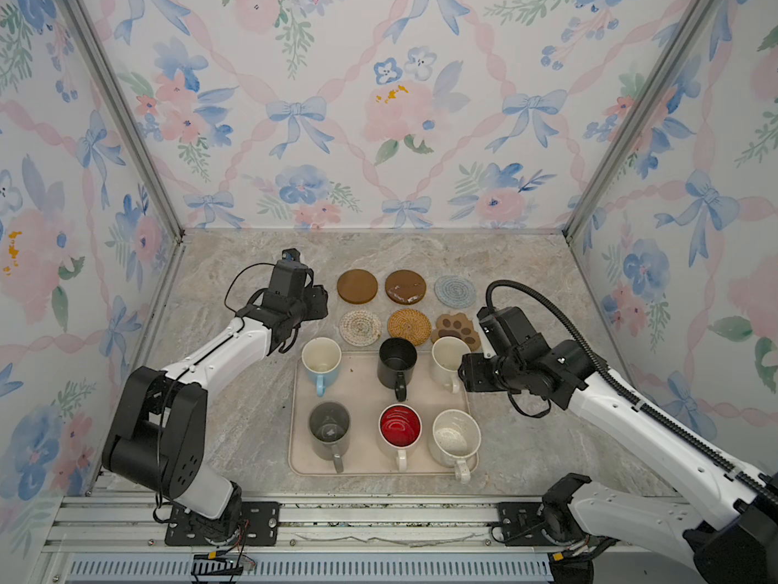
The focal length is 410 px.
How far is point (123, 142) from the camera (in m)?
0.990
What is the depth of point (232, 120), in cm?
99.2
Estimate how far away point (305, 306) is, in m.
0.791
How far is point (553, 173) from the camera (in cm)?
111.9
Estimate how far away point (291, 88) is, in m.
0.938
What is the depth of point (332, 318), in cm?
104.2
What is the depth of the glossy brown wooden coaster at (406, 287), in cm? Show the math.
Opposite edges: (385, 287), (426, 287)
True size ≈ 10.8 cm
Size in pixels = 426 − 385 = 41 px
Distance from the camera = focal length × true size / size in pixels = 410 × 10.8 / 41 = 108.0 cm
